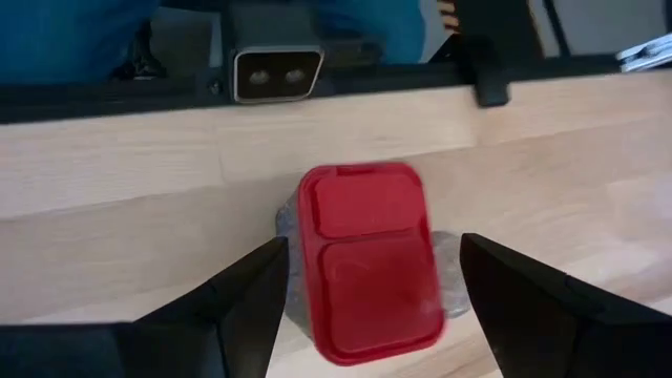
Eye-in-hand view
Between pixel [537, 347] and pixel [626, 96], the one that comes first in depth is pixel [537, 347].
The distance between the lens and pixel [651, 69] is thirty-one centimetres.
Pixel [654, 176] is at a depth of twenty-eight centimetres.
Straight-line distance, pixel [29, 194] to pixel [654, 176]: forty-three centimetres.
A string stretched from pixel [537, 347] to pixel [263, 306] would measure six centimetres.
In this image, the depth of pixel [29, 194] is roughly fifteen centimetres.
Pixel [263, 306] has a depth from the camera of eight centimetres.
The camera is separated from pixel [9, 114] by sixteen centimetres.
